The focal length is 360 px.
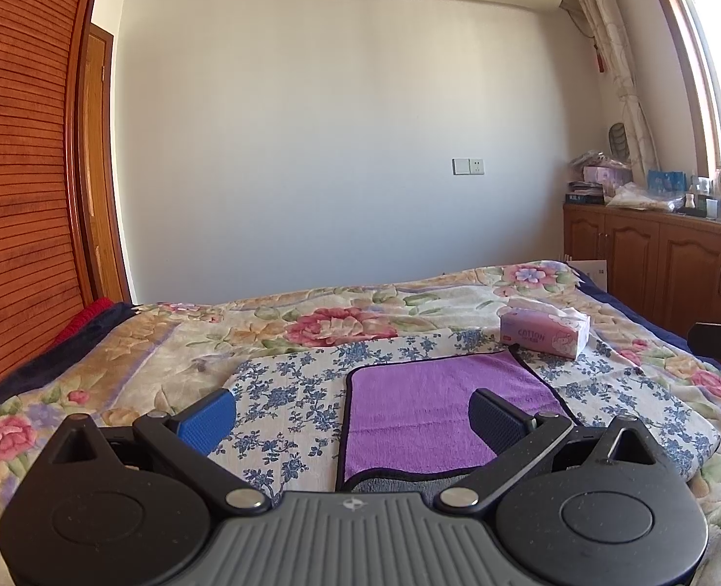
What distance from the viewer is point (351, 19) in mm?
1540

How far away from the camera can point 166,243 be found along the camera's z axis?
1799 mm

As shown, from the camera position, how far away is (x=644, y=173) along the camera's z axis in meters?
1.344

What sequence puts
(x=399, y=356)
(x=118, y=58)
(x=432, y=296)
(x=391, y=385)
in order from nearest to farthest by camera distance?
(x=391, y=385)
(x=399, y=356)
(x=432, y=296)
(x=118, y=58)

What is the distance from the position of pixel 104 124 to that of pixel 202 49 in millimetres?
688

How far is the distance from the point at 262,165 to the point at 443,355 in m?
1.488

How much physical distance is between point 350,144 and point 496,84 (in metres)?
0.908

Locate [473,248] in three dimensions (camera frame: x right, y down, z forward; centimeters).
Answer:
(61.3, -24.6, 189.7)

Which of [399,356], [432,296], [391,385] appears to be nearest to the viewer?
[391,385]

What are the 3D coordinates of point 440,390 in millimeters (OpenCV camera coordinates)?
(115, 140, 500)

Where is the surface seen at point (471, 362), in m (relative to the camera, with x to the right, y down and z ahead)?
(0.184, 0.114, 0.578)

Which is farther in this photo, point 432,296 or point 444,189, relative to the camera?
point 444,189

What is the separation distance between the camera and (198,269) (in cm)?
184.8

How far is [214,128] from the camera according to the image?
1.659 m

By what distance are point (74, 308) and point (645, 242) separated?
6.860ft

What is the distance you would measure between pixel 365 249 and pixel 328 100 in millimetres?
811

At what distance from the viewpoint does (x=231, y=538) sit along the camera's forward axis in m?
0.046

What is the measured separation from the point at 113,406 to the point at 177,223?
4.895 ft

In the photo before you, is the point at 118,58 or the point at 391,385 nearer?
the point at 391,385

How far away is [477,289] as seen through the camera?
1.037m

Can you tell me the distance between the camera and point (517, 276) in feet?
3.593

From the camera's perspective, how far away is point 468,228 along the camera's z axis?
1.871 m
